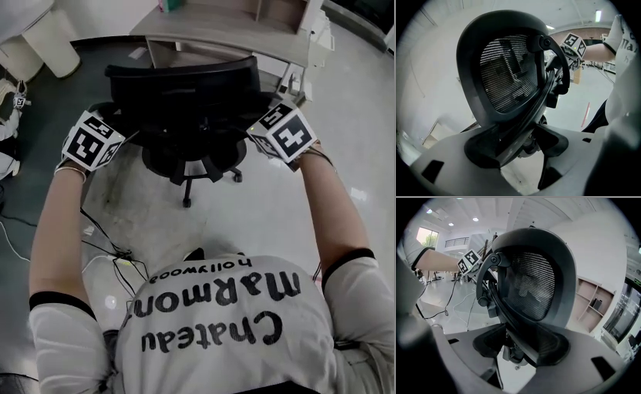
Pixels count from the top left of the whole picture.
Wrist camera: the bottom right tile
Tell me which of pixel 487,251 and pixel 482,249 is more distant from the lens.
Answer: pixel 487,251
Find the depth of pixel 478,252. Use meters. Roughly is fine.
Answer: 2.4
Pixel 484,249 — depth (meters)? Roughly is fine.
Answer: 3.0
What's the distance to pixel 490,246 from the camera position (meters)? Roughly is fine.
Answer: 3.9
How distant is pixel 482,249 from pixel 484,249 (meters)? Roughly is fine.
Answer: 0.3
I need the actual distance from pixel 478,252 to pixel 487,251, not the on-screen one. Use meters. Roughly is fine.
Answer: 1.6
